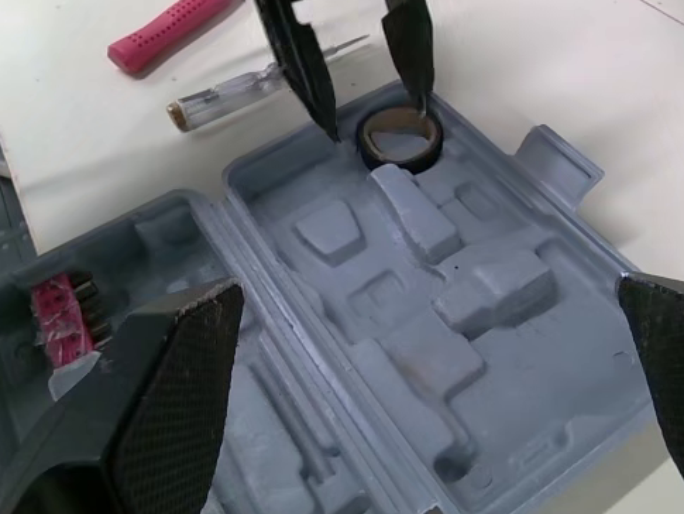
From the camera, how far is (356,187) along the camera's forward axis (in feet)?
0.889

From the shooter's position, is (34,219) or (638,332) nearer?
(638,332)

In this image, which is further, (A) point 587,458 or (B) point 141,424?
(A) point 587,458

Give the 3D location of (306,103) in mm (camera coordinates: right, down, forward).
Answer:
(-16, -69, 250)

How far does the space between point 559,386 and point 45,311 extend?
0.702 ft

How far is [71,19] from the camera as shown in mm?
401

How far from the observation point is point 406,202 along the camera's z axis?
253mm

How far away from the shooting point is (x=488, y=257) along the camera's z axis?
0.233 meters

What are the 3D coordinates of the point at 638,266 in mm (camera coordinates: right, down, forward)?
(131, 4, 234)

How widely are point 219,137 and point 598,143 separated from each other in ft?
0.678

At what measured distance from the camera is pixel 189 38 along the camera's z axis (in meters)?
0.373

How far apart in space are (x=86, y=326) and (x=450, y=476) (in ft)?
0.529

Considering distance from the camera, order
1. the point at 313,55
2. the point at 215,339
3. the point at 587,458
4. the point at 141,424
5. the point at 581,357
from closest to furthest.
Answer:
the point at 141,424 < the point at 215,339 < the point at 587,458 < the point at 581,357 < the point at 313,55

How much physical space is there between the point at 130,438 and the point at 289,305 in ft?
0.546

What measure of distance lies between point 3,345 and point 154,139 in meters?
0.133

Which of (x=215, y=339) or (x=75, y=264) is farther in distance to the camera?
(x=75, y=264)

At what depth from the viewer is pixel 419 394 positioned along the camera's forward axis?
7.98 inches

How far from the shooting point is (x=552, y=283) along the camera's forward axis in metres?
0.225

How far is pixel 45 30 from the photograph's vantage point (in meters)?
0.397

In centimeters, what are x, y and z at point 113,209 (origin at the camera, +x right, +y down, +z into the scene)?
(-11.8, -2.5, 29.3)

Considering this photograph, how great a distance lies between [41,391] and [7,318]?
40 mm

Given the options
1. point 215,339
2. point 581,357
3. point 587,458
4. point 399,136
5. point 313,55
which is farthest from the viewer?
point 399,136

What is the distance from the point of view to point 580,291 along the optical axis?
0.736ft
